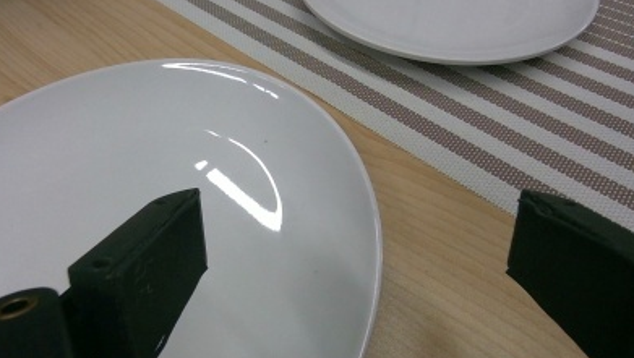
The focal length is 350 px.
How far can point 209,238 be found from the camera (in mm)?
150

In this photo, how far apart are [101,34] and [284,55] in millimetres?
131

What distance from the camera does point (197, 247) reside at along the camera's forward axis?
85 mm

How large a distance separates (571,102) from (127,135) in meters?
0.240

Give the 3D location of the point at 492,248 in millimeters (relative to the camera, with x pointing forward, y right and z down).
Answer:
(148, 75, 30)

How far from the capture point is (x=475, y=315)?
0.437ft

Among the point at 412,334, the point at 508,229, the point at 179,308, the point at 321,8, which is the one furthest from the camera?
the point at 321,8

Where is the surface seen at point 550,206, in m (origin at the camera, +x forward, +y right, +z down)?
(0.080, 0.054, 0.006)

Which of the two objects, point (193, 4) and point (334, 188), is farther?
point (193, 4)

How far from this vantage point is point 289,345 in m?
0.124

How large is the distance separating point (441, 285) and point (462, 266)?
13 mm

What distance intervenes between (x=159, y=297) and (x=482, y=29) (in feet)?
0.797

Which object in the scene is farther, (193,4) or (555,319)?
(193,4)

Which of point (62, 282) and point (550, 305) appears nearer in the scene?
point (550, 305)

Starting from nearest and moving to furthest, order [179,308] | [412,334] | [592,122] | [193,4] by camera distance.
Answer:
[179,308] → [412,334] → [592,122] → [193,4]

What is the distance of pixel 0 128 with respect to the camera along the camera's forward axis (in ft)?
0.551

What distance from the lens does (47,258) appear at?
14.8 cm

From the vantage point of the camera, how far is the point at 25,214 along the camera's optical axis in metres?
0.158

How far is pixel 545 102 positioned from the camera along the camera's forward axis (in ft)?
0.638

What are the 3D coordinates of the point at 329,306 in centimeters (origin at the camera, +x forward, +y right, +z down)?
(12.5, 0.5, 4.6)

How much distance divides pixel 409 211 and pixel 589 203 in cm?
8.4

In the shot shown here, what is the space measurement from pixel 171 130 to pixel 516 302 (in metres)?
0.175

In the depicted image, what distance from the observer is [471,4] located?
245 mm
